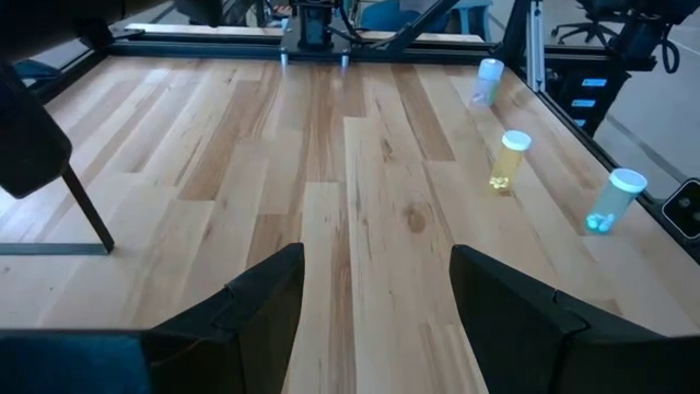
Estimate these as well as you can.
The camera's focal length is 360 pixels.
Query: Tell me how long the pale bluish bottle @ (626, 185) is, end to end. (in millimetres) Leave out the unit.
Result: 65
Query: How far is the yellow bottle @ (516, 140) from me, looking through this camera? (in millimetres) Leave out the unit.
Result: 350
